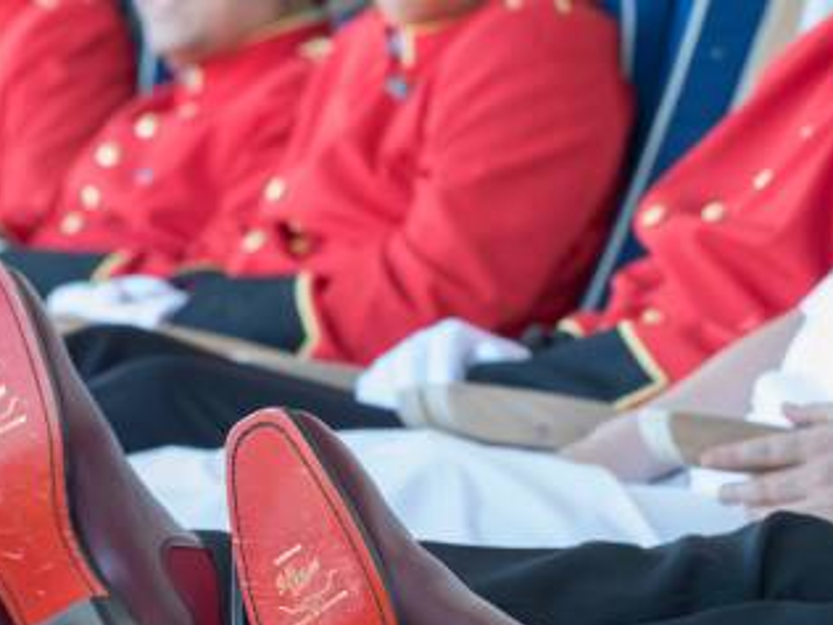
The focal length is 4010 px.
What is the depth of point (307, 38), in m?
4.454
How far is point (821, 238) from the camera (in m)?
3.226
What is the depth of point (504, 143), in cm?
373.6
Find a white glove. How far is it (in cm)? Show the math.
Pixel: (433, 359)
Edges: (357, 386), (515, 341)
Span in the image = sqrt((515 - 357)^2 + (386 - 341)^2) = 164 px
Actual span ≈ 13.9 cm
Distance from the camera = focal length * actual span / span in the image = 4010 * 13.9 / 164 = 339.9 cm
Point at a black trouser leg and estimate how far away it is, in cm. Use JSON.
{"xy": [744, 586], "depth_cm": 232.0}
